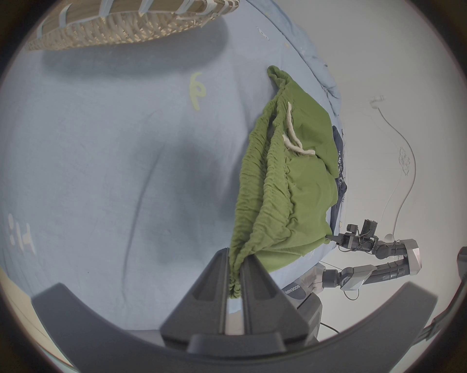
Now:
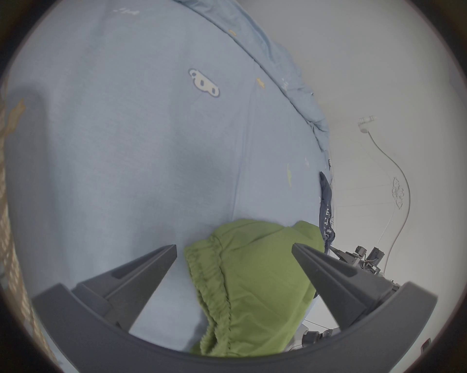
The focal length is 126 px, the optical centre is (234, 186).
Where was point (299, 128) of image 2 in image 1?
[313, 82]
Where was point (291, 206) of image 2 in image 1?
hidden
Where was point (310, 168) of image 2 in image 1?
hidden
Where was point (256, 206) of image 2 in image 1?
hidden
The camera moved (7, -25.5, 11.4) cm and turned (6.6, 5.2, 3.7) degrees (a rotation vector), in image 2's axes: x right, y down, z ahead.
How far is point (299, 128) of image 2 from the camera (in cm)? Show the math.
Match in image 1: (313, 82)
Lens distortion: too large to triangulate
Depth by eye ≈ 40.9 cm
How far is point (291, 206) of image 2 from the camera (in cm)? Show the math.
Match in image 1: hidden, so can't triangulate
Depth by eye ≈ 26.2 cm
